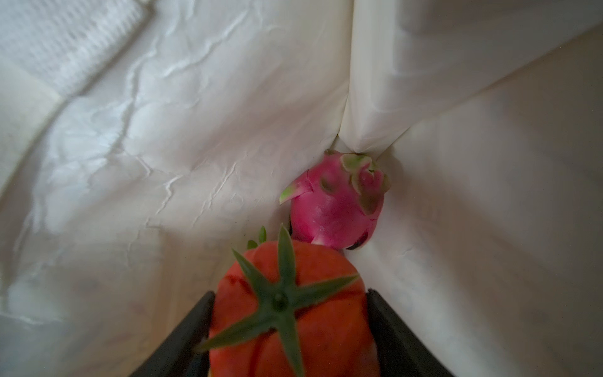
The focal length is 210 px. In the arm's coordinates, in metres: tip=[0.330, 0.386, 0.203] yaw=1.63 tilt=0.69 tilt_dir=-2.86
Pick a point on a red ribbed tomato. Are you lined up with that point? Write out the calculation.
Red ribbed tomato: at (293, 319)
Spot straight below the gripper: (289, 303)
Offset right in the picture ≈ 0.006 m
Offset up in the picture ≈ 0.003 m
Picture right, in the arm's axes = (cos(yaw), sin(yaw)) = (cos(1.63), sin(1.63)) = (-0.059, 0.998)
Picture up, in the arm's axes = (-sin(yaw), cos(yaw)) = (-0.998, -0.059)
Move = offset right × picture right + offset up × picture up = 0.006 × (-0.059, 0.998) + 0.003 × (-0.998, -0.059) = (-0.003, 0.006) m
Goal = tip + move = (0.330, 0.386) + (-0.003, 0.006) = (0.327, 0.392) m
Distance to move = √((-0.003)² + 0.006²) = 0.007 m
Lined up (within 0.02 m)? 0.007 < 0.02, so yes
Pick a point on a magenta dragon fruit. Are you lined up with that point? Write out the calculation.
Magenta dragon fruit: at (336, 209)
Spot straight below the gripper: (289, 303)
Offset right in the picture ≈ 0.026 m
Offset up in the picture ≈ 0.045 m
Picture right, in the arm's axes = (cos(yaw), sin(yaw)) = (cos(1.63), sin(1.63)) = (-0.059, 0.998)
Picture up, in the arm's axes = (-sin(yaw), cos(yaw)) = (-0.998, -0.059)
Move = offset right × picture right + offset up × picture up = 0.026 × (-0.059, 0.998) + 0.045 × (-0.998, -0.059) = (-0.046, 0.023) m
Goal = tip + move = (0.330, 0.386) + (-0.046, 0.023) = (0.284, 0.409) m
Distance to move = √((-0.046)² + 0.023²) = 0.051 m
Lined up (within 0.02 m)? 0.051 ≥ 0.02, so no
